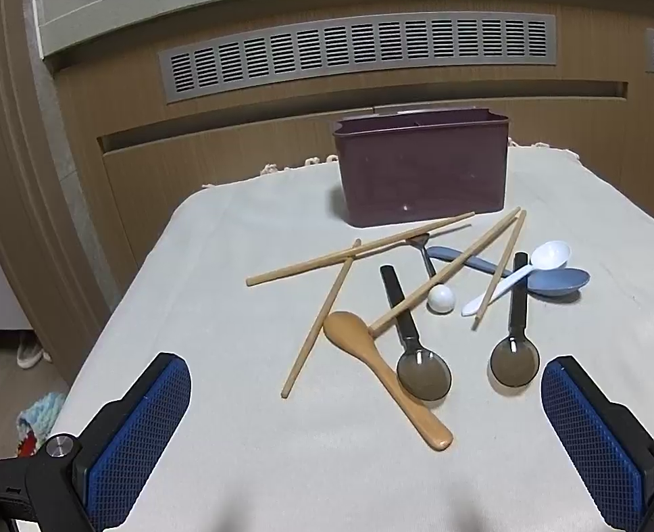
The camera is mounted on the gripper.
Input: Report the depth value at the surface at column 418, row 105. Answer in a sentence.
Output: The estimated depth of the surface at column 418, row 105 from the camera is 0.56 m.
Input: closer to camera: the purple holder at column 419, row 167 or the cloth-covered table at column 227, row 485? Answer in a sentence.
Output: Checking the purple holder at column 419, row 167 against the cloth-covered table at column 227, row 485, the one with less depth is the cloth-covered table.
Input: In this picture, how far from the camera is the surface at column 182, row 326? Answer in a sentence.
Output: Relative to the camera, the surface at column 182, row 326 sits at a depth of 0.34 m.
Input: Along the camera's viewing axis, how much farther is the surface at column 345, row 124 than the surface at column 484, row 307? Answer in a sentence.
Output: The additional distance from the camera to the surface at column 345, row 124, beyond the surface at column 484, row 307, is 0.15 m.
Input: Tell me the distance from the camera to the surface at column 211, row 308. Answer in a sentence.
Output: The z-distance from the camera to the surface at column 211, row 308 is 0.36 m.
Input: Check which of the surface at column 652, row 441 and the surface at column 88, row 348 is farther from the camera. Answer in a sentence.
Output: Of the two, the surface at column 652, row 441 and the surface at column 88, row 348, the farther is the surface at column 88, row 348.
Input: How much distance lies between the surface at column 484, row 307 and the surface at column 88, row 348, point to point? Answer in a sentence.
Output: The estimated distance from the surface at column 88, row 348 to the surface at column 484, row 307 is 0.65 m.
